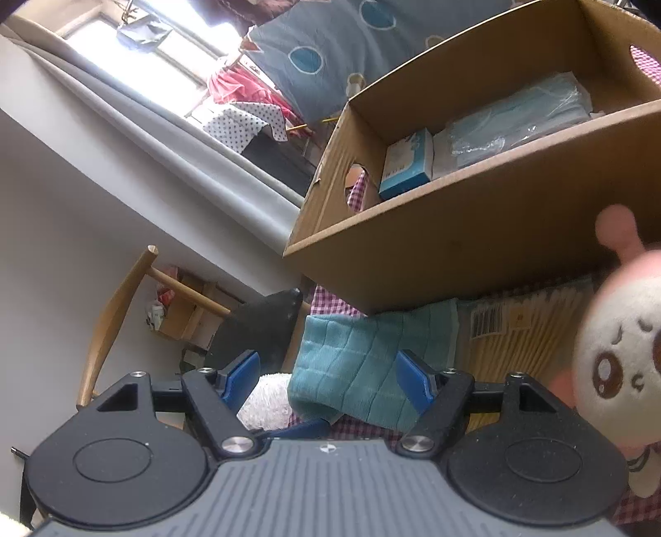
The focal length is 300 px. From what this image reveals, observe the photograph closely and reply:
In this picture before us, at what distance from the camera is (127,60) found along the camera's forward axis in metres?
1.425

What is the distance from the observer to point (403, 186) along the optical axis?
35.3 centimetres

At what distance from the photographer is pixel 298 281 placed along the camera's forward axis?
4.509ft

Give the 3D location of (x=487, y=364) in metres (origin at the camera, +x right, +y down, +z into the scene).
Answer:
(0.111, 0.058, 0.191)

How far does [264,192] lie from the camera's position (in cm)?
121.2

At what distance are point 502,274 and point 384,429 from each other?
15.4 cm

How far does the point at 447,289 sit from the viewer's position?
23.8 cm

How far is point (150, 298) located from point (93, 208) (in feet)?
1.723

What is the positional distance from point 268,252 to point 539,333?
119.9 centimetres

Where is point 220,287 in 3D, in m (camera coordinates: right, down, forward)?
(-0.496, 0.026, 1.367)

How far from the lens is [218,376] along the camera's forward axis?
0.100 metres

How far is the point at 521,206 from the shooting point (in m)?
0.147

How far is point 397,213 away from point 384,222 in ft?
0.041

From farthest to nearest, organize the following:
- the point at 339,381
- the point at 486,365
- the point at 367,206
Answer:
the point at 367,206, the point at 339,381, the point at 486,365

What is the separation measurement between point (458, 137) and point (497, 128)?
0.057m

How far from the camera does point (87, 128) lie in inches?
32.12

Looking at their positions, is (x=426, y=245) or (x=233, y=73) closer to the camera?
(x=426, y=245)

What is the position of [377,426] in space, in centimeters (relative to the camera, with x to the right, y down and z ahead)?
(4.2, 12.2, 23.9)

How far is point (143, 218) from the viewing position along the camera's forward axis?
3.268 feet

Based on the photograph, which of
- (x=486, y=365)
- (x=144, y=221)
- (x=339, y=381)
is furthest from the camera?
(x=144, y=221)

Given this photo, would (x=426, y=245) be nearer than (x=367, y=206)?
Yes

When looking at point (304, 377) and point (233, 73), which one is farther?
point (233, 73)

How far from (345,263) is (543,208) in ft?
0.495
